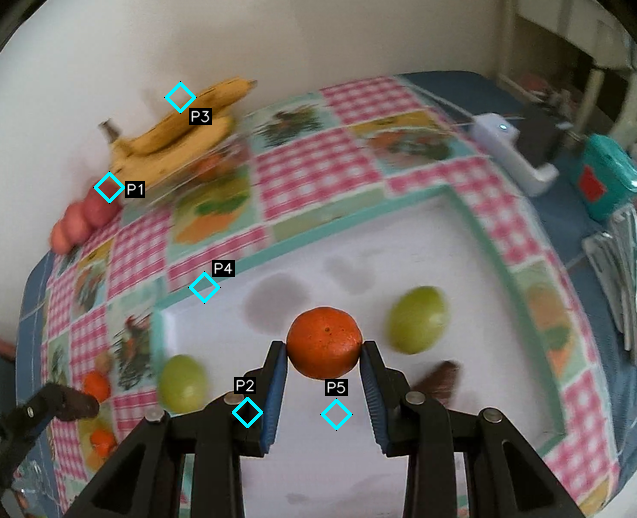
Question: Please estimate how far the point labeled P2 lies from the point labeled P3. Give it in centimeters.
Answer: Roughly 44.3 centimeters in a straight line.

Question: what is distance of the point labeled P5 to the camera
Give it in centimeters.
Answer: It's about 16.7 centimeters away.

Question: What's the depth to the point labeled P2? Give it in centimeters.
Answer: Looks like 6.9 centimeters.

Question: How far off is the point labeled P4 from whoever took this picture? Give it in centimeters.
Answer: Around 22.0 centimeters.

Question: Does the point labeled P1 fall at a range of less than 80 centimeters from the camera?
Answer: yes

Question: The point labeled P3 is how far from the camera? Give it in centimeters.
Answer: It's 32.1 centimeters away.

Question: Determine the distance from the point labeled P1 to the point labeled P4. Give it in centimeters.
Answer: Approximately 31.3 centimeters.

